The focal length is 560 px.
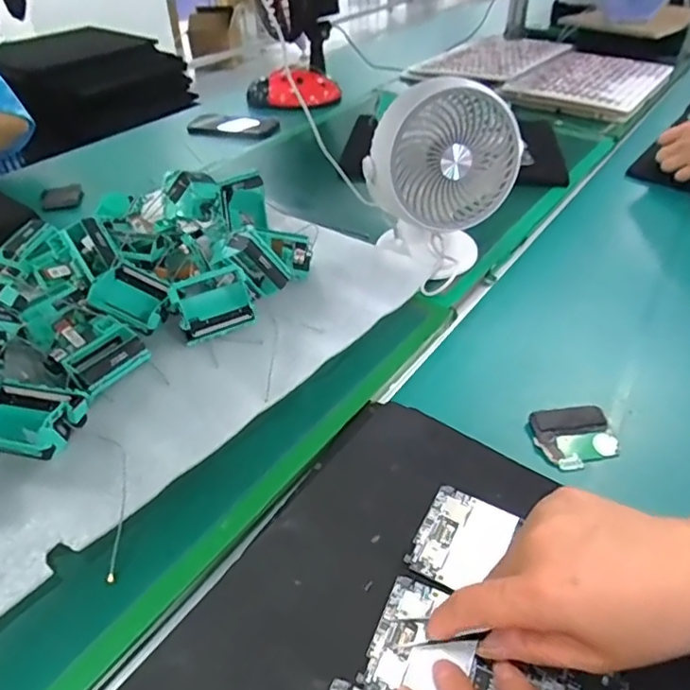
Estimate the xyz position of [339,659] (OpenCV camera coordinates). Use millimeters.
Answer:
(-3, 173, 309)

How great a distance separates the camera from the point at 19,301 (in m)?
0.51

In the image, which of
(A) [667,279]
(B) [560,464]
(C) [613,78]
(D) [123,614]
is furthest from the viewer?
(C) [613,78]

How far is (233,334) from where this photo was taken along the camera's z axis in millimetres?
536

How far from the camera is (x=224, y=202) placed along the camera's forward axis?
2.114ft

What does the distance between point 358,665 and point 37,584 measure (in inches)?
8.32

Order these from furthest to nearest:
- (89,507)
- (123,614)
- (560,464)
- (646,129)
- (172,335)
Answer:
1. (646,129)
2. (172,335)
3. (560,464)
4. (89,507)
5. (123,614)

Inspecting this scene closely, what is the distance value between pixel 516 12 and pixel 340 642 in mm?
1790

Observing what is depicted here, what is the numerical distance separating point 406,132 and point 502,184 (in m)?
0.12

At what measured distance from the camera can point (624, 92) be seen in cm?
109.2

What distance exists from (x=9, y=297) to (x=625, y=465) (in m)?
0.54

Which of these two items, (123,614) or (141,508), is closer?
(123,614)

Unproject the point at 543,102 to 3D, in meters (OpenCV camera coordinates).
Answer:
(0.384, -0.467, 1.083)

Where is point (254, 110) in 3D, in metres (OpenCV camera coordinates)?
(-0.185, -0.482, 1.153)

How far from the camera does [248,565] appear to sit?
352 millimetres

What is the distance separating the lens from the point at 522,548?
0.918 feet

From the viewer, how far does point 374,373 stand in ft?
1.69

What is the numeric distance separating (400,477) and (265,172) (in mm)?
700

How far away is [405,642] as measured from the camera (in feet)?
1.02

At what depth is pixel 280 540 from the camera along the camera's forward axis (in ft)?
1.21

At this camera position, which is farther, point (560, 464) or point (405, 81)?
point (405, 81)

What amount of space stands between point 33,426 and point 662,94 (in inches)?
51.51

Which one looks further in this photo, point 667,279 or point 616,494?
point 667,279
